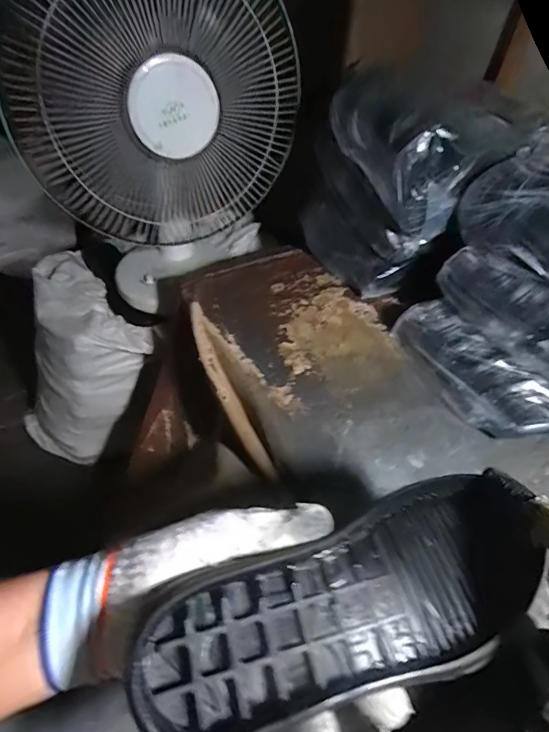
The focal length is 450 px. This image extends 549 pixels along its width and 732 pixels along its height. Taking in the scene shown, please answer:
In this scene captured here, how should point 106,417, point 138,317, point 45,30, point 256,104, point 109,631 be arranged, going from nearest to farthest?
point 109,631 → point 45,30 → point 256,104 → point 138,317 → point 106,417

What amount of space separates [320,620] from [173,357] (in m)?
0.661

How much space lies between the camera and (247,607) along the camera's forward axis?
0.810ft

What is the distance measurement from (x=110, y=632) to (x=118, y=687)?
0.213 meters

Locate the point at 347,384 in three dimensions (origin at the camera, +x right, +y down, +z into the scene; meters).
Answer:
(0.099, 0.025, 0.609)

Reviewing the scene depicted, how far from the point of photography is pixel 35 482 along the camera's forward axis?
3.810 ft

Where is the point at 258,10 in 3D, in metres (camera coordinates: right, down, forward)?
(-0.021, -0.474, 0.600)

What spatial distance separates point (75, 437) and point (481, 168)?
0.947 metres

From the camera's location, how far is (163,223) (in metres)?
0.708

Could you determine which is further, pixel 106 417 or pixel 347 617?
pixel 106 417

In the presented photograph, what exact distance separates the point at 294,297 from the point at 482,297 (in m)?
0.285

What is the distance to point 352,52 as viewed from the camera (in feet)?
2.150

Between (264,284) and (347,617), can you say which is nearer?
(347,617)

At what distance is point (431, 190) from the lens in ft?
1.766

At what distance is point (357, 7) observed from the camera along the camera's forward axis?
616mm

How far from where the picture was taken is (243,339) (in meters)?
0.649

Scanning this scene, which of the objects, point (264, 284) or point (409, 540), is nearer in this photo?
point (409, 540)

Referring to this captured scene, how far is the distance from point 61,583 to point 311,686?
0.498 ft

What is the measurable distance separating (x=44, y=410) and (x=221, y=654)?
96.1 cm

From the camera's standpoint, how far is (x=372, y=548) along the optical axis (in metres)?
0.279

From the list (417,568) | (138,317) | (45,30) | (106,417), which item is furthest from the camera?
(106,417)

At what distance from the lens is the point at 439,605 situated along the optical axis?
10.47 inches

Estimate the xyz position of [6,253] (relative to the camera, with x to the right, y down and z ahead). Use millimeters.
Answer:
(-900, -378, 1511)
